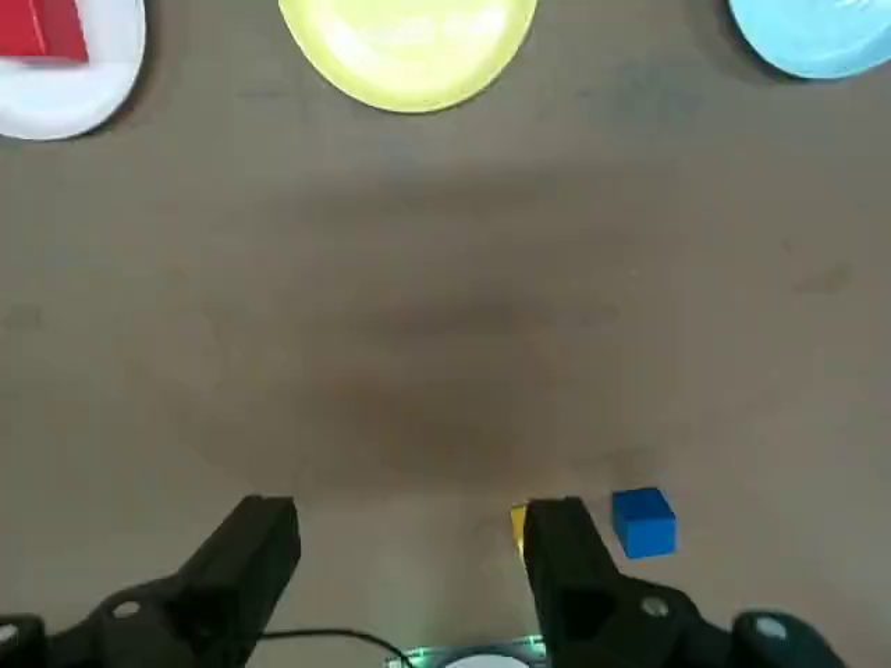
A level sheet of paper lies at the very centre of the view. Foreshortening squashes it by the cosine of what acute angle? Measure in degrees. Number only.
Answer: 22
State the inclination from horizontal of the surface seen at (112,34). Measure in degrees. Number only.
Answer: 8
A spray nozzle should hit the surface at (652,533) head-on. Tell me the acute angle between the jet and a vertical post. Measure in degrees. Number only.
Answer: 5
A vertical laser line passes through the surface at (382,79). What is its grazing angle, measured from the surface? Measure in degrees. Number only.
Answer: 81
